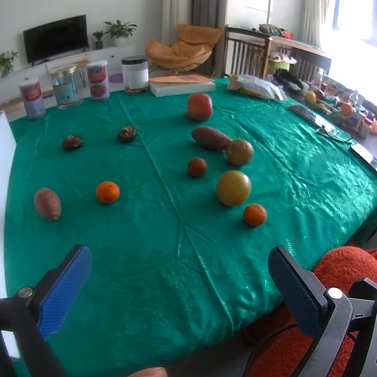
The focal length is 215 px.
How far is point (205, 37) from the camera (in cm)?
202.1
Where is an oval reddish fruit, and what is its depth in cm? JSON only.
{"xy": [47, 203], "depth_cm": 25.6}
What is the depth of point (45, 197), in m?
0.26
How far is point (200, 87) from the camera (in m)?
0.64
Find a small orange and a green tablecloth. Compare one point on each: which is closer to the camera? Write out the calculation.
Small orange: at (254, 214), depth ~ 27.0 cm
Green tablecloth: at (147, 268), depth ~ 23.3 cm
Compare the depths: 23.3 < 27.0
Closer: green tablecloth
